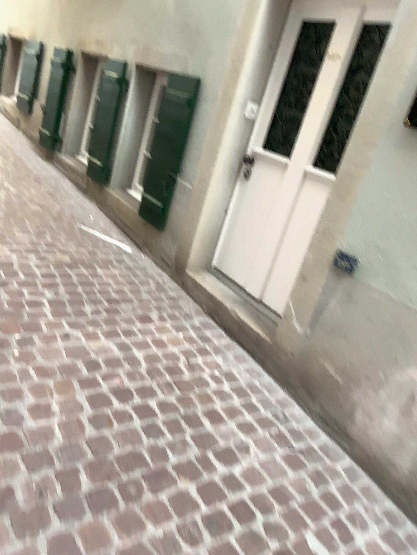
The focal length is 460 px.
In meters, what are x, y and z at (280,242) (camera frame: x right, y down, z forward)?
(0.42, -0.17, 2.70)

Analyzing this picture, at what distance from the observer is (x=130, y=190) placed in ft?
13.1

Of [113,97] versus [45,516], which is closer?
[45,516]

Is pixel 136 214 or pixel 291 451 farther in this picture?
pixel 136 214

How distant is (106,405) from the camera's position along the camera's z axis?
1.84 metres

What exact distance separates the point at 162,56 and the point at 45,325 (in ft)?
7.33

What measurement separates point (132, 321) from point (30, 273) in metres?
0.65

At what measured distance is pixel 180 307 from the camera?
9.28 feet

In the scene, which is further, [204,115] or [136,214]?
[136,214]

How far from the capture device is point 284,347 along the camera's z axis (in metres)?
2.36

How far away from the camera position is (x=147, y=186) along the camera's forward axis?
3.36 meters

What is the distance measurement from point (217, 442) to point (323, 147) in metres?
1.62

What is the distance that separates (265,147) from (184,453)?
186 cm

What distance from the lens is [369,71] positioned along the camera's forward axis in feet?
6.91

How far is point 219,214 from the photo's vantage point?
3.05 metres

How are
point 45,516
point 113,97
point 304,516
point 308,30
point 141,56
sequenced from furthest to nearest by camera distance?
point 113,97
point 141,56
point 308,30
point 304,516
point 45,516

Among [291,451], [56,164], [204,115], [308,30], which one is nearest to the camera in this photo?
[291,451]

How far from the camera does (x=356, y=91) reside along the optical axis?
2164mm

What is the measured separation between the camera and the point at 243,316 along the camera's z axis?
2668 mm

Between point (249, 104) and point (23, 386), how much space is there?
2.04 meters

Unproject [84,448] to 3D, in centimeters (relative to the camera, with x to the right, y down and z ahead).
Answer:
(-43, 62, 162)

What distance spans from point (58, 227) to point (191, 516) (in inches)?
94.8

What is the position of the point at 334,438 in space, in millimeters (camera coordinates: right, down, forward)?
(568, 748, 2082)
